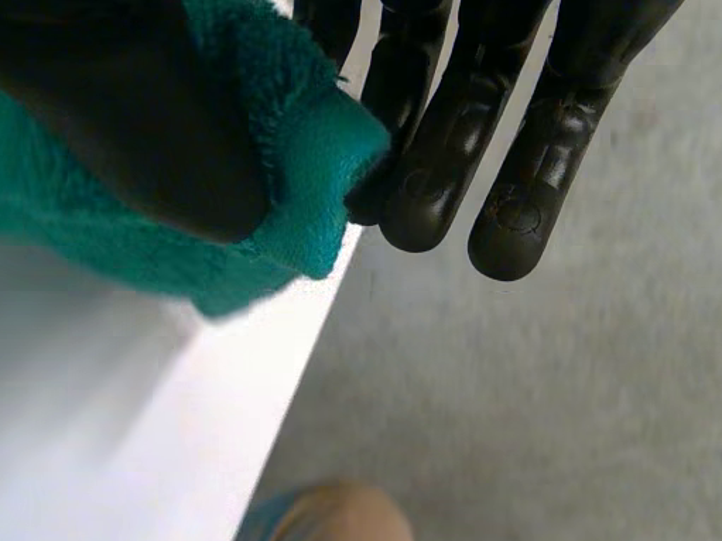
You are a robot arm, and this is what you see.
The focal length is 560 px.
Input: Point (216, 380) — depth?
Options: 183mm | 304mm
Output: 304mm
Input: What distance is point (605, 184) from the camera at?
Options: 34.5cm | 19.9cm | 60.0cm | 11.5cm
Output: 60.0cm
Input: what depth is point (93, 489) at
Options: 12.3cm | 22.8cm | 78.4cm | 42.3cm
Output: 22.8cm
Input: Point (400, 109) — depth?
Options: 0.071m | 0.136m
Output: 0.136m
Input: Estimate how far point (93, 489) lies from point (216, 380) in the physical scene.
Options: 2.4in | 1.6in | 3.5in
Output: 3.5in
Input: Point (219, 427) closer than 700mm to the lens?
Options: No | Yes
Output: Yes
